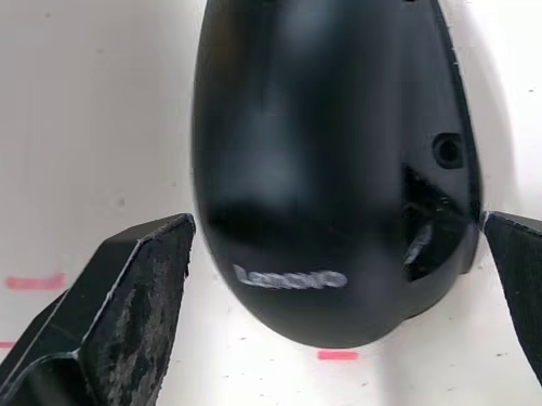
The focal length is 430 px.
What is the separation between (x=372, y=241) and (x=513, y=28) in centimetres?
8.3

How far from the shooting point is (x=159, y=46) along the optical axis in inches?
5.49

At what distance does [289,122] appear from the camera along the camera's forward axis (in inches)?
3.49

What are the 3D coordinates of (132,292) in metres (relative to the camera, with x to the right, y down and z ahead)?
(-0.022, 0.014, 0.068)

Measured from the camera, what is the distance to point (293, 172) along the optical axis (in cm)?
8.7

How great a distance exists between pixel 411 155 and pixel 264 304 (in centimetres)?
4.9

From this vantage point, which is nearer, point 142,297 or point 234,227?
point 142,297

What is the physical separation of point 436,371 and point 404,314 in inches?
1.27

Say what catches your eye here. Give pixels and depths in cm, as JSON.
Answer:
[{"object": "cover", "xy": [308, 147], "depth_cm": 8.7}]

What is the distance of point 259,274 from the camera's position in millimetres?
92

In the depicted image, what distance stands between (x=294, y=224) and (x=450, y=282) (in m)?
0.047

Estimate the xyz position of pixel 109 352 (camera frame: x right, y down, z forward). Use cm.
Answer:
(-2.3, 2.2, 6.2)

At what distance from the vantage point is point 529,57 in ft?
0.379

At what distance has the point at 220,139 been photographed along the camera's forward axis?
0.322 feet

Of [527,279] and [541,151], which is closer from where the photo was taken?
[527,279]

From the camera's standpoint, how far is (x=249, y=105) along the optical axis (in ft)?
0.307

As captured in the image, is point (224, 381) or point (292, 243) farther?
point (224, 381)

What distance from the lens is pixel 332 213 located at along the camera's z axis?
0.086 m
